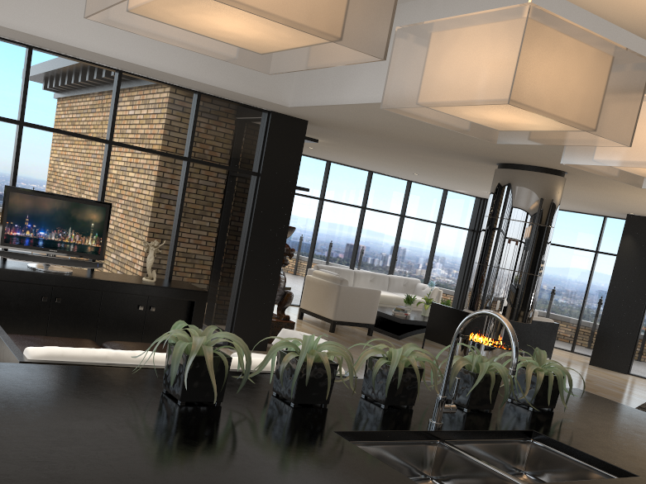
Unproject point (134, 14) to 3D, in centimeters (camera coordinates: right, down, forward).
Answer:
(-49, -58, 194)

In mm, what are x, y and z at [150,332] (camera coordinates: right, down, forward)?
(-1726, 900, 7186)

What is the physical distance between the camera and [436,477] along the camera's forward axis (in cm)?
230

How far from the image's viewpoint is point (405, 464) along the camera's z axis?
7.41ft

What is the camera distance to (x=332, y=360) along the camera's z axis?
238 centimetres

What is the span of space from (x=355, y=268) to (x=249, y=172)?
249 inches

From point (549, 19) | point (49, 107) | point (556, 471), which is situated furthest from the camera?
point (49, 107)

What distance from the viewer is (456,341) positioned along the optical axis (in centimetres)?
234

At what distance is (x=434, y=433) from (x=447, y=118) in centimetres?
106

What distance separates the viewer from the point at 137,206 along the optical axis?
769cm

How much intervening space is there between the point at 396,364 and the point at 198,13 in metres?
1.28

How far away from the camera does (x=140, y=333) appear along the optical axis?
713 centimetres

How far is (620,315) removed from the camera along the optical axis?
1294cm

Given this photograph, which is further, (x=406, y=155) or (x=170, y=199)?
(x=406, y=155)

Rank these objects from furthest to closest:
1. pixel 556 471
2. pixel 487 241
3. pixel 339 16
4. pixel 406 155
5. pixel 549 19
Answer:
pixel 406 155, pixel 487 241, pixel 556 471, pixel 549 19, pixel 339 16

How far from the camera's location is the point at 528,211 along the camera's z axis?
885 cm

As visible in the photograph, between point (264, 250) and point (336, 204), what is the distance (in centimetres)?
555

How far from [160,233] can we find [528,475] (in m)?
5.93

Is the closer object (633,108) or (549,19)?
(549,19)

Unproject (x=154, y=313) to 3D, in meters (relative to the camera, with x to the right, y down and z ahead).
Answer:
(-1.68, 0.71, 7.19)

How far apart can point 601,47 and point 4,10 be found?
5.49m

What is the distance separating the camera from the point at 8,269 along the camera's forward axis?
20.7 feet

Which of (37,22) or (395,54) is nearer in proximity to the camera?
(395,54)
